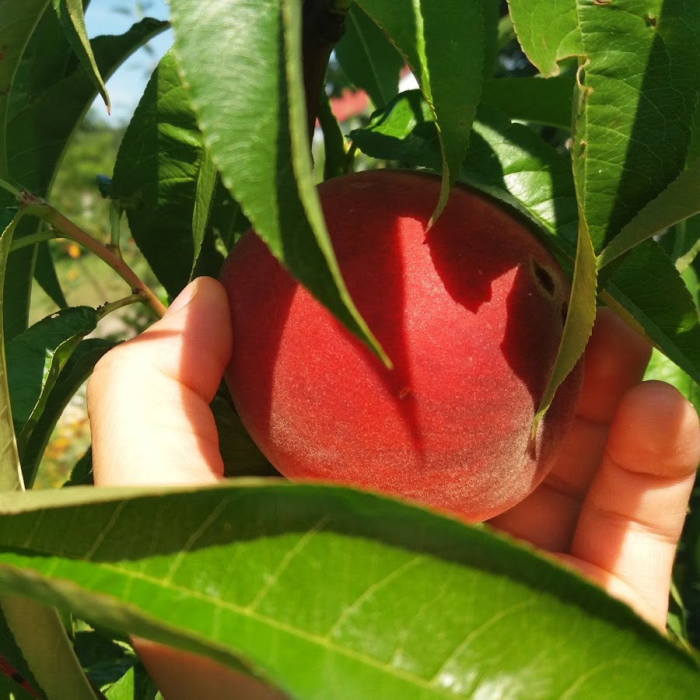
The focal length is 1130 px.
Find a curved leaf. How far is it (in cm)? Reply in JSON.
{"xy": [49, 146], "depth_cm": 24.9}
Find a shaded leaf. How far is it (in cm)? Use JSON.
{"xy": [166, 182], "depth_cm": 23.0}
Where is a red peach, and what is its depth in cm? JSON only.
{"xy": [429, 335], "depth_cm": 19.0}
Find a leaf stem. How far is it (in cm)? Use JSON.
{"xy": [92, 246], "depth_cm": 22.7}
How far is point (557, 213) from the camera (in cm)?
20.2
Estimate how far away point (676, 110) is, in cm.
17.3
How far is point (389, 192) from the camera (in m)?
0.20
